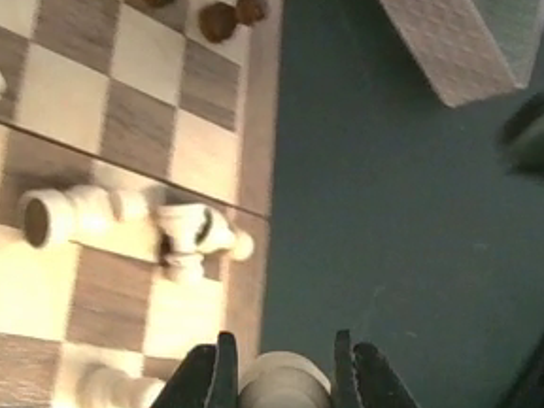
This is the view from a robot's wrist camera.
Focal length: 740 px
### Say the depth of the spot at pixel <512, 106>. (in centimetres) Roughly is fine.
Approximately 58 cm.

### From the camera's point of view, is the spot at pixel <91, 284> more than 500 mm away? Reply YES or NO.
NO.

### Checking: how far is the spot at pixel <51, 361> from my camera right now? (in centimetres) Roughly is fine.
Approximately 22 cm.

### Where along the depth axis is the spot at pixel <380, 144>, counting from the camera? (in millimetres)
Approximately 419 mm.

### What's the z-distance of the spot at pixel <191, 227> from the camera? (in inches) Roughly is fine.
Approximately 10 in.

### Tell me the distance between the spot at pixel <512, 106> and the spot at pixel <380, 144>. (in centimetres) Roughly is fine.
Approximately 21 cm.

